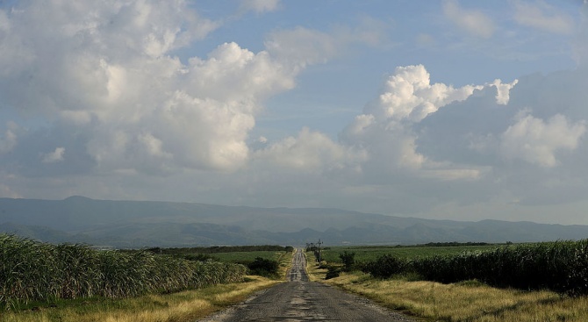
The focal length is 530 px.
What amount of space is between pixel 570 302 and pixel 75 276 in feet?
90.5

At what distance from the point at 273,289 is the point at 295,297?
693 inches

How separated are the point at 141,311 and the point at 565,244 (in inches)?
1115

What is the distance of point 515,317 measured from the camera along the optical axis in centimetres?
2230

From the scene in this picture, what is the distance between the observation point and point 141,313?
25.4 m

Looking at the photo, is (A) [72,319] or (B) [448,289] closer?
(A) [72,319]

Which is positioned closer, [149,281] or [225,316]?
[225,316]

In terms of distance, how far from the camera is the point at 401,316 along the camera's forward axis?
90.3ft

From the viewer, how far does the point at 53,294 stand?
3034 centimetres

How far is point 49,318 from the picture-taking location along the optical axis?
23469 millimetres

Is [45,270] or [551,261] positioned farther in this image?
[551,261]

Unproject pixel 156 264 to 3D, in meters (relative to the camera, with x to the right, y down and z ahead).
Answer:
(-12.51, 9.43, 48.66)

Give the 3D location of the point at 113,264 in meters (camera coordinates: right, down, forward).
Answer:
(-12.78, 7.34, 37.88)

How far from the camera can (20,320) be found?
21.8 meters

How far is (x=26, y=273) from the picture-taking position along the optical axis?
27.2 m

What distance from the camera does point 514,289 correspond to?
39.8 m

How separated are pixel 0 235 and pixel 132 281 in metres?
14.3

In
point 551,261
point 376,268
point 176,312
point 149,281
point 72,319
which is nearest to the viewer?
point 72,319

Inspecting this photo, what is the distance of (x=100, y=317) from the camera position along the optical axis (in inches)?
953

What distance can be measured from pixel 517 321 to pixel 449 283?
104ft

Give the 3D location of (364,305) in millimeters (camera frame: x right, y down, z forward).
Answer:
(4491, 9206, 33969)

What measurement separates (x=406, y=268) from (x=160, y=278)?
38596 mm

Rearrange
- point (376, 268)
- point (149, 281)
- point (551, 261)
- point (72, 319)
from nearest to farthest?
1. point (72, 319)
2. point (551, 261)
3. point (149, 281)
4. point (376, 268)
